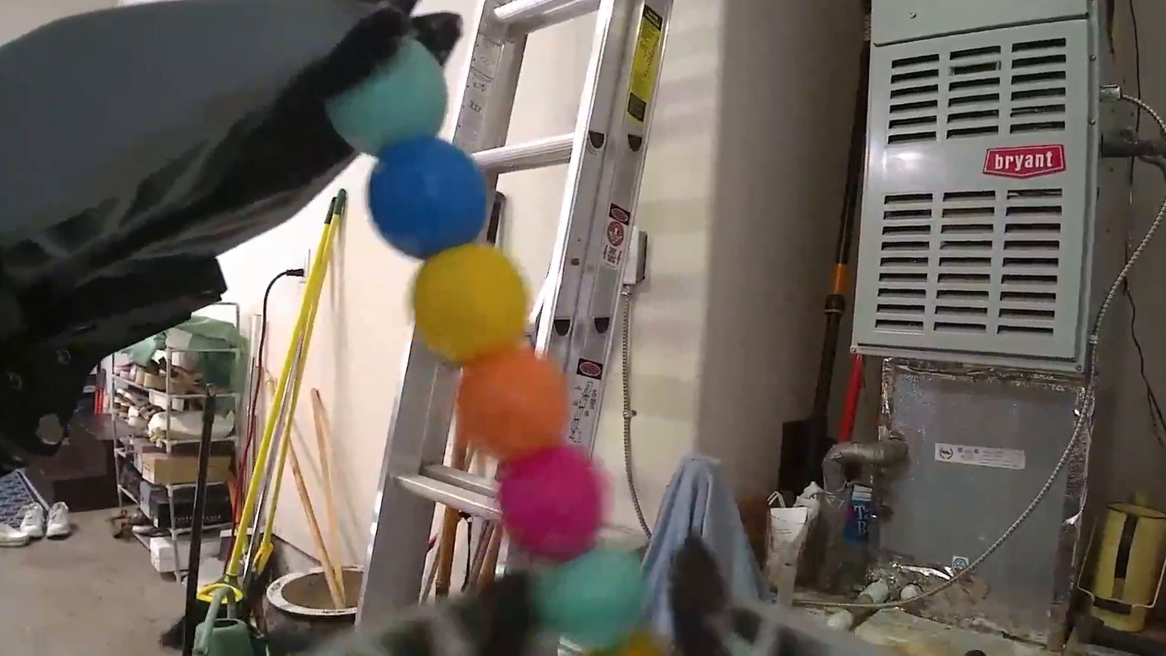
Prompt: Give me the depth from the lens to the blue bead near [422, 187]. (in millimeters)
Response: 94 millimeters

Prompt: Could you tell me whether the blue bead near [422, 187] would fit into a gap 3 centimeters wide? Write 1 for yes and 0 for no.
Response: 1

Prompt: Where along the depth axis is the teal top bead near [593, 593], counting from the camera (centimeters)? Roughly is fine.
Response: 10 centimeters

